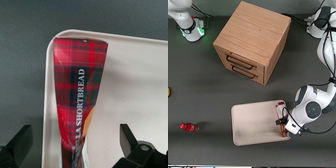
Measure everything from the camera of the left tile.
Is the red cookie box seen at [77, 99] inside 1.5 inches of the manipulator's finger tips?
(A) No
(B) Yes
A

